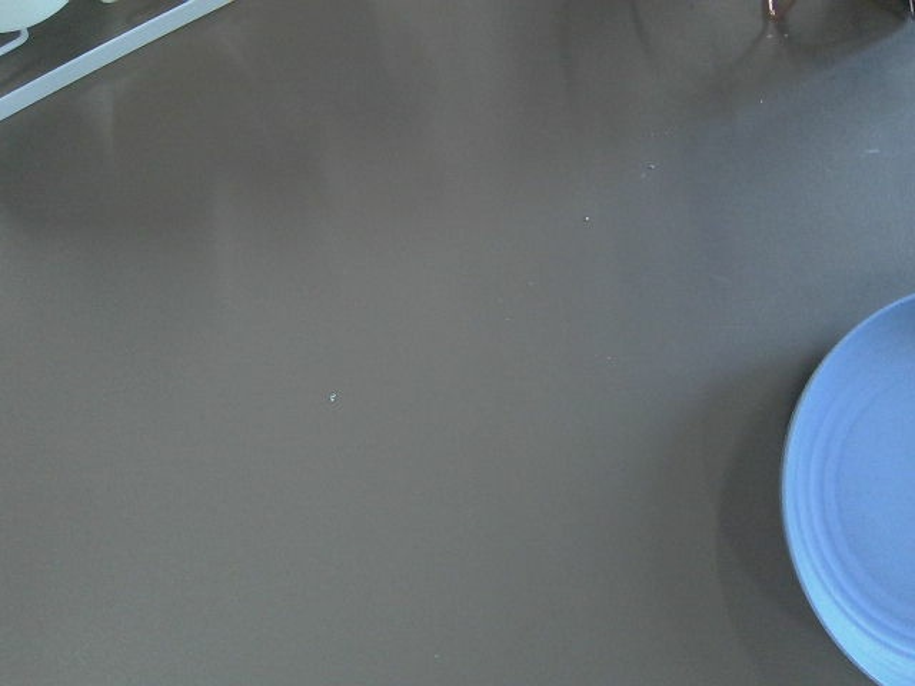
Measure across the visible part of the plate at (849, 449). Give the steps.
Actual size ~ 16.6 cm
Edge pixels: (848, 335), (848, 656)
Size in pixels = 656 - 335 = 321 px
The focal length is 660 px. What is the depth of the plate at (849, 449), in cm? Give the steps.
Distance = focal length * actual size / size in pixels = 660 * 16.6 / 321 = 34.1 cm
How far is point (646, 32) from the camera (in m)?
0.383
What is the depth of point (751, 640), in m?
0.353
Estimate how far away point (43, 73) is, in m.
0.359
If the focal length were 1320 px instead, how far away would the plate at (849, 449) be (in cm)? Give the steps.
Distance = focal length * actual size / size in pixels = 1320 * 16.6 / 321 = 68.3 cm
